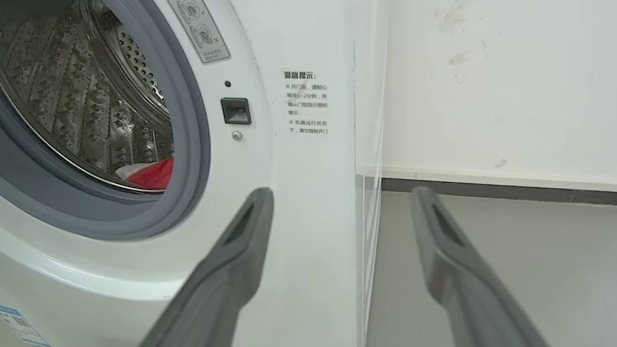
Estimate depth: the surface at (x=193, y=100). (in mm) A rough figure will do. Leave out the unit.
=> 301
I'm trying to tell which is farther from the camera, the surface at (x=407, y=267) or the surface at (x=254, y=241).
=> surface at (x=407, y=267)
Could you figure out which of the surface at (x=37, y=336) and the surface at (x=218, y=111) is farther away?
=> surface at (x=37, y=336)
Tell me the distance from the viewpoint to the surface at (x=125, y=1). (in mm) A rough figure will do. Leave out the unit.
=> 266
